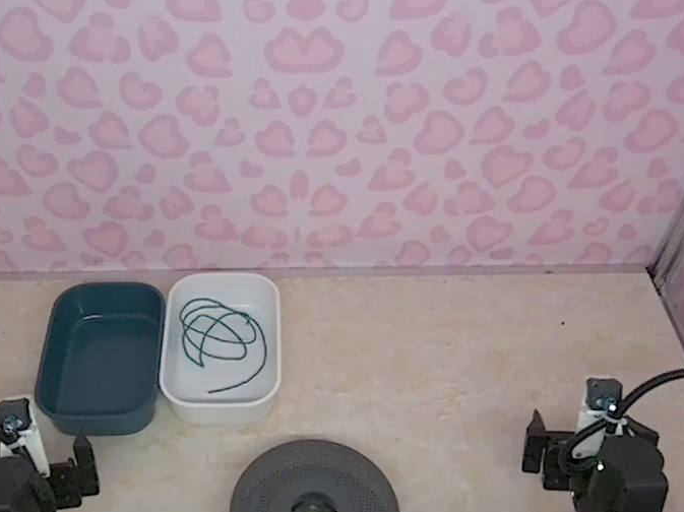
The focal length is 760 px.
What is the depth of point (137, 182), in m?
1.130
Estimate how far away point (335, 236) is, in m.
1.212
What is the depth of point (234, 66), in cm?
99.9
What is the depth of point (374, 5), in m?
0.944
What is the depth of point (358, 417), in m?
1.057
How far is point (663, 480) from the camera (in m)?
0.699
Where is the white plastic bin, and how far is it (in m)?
(220, 340), 1.095 m
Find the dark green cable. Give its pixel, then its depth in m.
(209, 327), 1.150 m
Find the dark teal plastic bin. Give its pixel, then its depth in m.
(105, 348), 1.141 m
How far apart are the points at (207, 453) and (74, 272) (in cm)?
43.3
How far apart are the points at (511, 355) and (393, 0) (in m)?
0.523
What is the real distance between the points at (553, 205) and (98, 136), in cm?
69.4
